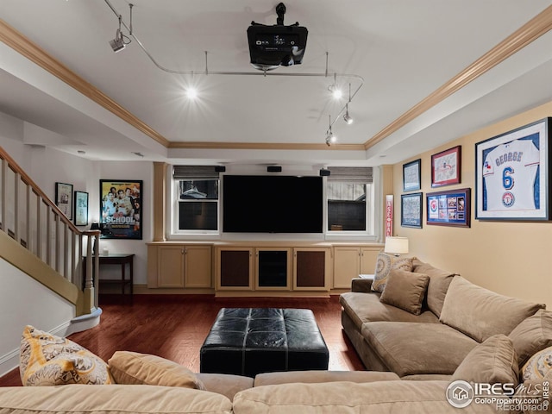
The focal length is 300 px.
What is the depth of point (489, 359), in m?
1.194
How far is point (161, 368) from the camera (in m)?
1.215
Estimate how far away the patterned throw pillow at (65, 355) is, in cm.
111.9
